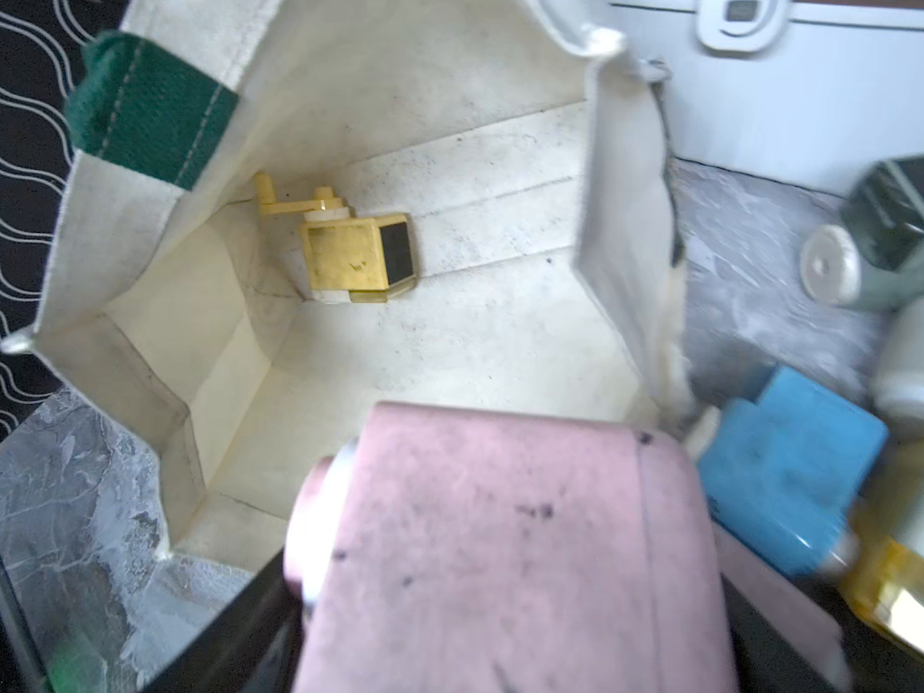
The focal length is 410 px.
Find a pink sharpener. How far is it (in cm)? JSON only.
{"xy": [508, 557], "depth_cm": 6.1}
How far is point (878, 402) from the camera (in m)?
0.232
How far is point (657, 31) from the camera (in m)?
0.305
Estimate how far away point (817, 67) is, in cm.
26.6
